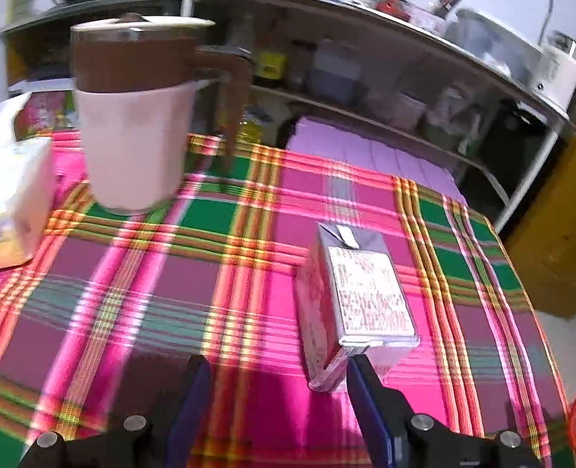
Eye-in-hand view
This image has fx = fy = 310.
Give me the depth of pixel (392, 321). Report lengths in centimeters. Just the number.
12.1
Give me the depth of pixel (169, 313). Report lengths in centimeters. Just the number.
15.7
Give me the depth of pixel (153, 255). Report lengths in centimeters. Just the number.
18.4
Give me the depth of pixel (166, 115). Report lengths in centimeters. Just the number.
17.2
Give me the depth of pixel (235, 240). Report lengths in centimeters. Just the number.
21.1
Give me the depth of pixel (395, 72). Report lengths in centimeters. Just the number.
101.0
